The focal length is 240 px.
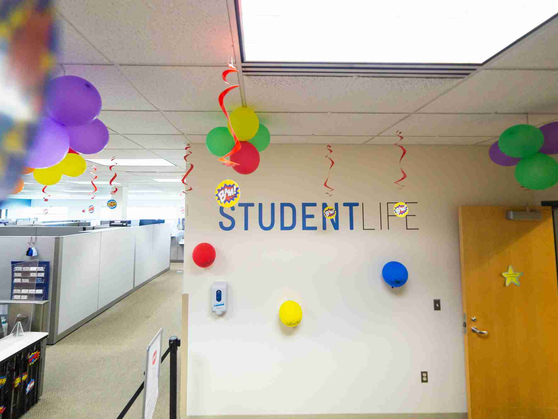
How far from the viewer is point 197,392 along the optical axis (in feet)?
7.08

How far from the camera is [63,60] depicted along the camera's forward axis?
1103 mm

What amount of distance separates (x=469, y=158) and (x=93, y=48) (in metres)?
2.88

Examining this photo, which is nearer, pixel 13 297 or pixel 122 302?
pixel 13 297

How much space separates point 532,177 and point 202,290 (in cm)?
251

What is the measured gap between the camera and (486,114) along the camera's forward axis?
1558 mm

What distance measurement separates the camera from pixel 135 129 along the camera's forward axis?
196cm

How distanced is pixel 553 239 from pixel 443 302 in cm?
107

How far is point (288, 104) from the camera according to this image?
1465mm

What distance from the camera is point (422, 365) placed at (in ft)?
7.09

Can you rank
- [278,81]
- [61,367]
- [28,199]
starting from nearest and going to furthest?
[278,81] → [61,367] → [28,199]

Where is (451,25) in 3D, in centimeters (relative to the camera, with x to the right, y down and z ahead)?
(66, -69, 89)

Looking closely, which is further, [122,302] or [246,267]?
[122,302]

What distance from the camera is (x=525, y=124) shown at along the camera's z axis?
1.36 metres

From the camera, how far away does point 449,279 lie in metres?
2.21

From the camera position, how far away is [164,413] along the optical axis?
7.37ft

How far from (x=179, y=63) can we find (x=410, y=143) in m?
2.03

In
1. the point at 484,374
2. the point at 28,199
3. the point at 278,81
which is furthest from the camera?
the point at 28,199

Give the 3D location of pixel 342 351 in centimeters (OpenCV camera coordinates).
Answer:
(58, 129, 219)

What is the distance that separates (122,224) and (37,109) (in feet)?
21.4

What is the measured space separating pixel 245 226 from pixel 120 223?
534cm

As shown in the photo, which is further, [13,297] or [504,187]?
[13,297]

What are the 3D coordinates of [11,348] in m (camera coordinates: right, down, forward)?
(-2.29, 1.19, 2.19)
